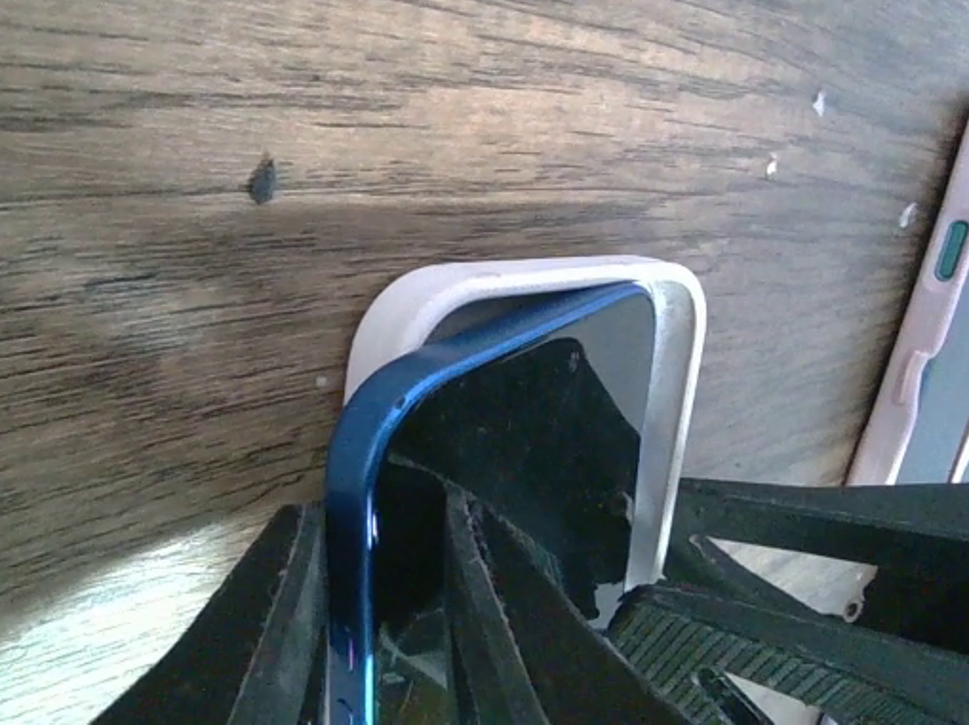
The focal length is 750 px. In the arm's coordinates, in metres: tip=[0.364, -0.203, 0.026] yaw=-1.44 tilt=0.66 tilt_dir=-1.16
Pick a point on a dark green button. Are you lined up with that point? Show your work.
Dark green button: at (947, 267)
Spot straight below the gripper: (382, 543)
Offset right in the picture ~ 0.223 m
Offset up in the picture ~ -0.001 m
Picture right, in the arm's axes = (cos(yaw), sin(yaw)) = (cos(-1.44), sin(-1.44)) = (0.130, -0.991)
Picture up, in the arm's axes = (-sin(yaw), cos(yaw)) = (0.991, 0.130)
Move = offset right * picture right + offset up * picture up = 0.223 * (0.130, -0.991) + (-0.001) * (0.991, 0.130) = (0.028, -0.221) m
New position = tip + move = (0.364, -0.203) + (0.028, -0.221) = (0.392, -0.424) m
Length of the move = sqrt(0.028**2 + (-0.221)**2) = 0.223 m
Lined up (within 0.02 m)? 0.223 >= 0.02, so no
